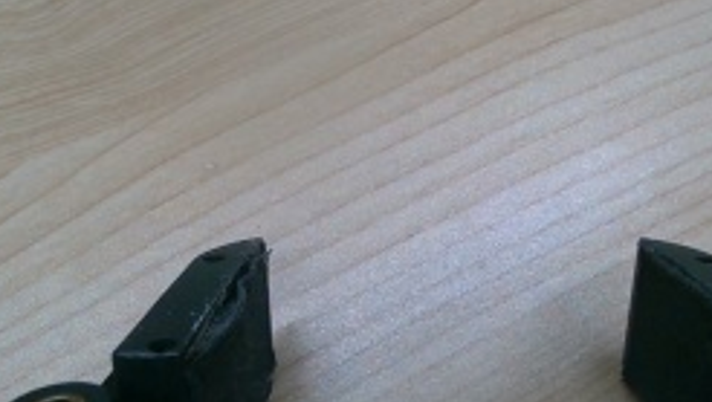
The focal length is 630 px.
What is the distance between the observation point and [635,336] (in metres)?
0.09

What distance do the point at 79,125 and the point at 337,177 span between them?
0.06 m

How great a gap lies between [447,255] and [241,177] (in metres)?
0.04

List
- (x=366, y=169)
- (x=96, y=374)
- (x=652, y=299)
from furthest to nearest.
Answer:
(x=366, y=169)
(x=96, y=374)
(x=652, y=299)

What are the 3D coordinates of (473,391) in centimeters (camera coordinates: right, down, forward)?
(1.9, 3.2, 10.1)

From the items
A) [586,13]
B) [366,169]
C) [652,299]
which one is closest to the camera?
[652,299]

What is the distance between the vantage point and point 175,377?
66 mm

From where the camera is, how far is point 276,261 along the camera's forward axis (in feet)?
0.38

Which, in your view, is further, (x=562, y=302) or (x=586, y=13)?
(x=586, y=13)

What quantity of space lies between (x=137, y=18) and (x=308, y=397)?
0.10m

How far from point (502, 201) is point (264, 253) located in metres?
0.05

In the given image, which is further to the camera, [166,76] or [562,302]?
[166,76]

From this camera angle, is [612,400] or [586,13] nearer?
[612,400]

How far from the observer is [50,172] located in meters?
0.13

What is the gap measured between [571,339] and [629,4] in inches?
3.60

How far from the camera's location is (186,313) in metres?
0.07

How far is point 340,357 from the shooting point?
106mm

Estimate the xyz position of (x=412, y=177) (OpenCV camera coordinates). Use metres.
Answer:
(0.011, -0.005, 0.127)

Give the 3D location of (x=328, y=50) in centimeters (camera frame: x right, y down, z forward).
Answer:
(-0.6, -3.5, 14.8)

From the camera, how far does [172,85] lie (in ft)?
0.47

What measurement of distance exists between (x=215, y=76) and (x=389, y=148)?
0.04 m

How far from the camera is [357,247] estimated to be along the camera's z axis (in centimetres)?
11.8

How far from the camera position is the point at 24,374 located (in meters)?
0.11
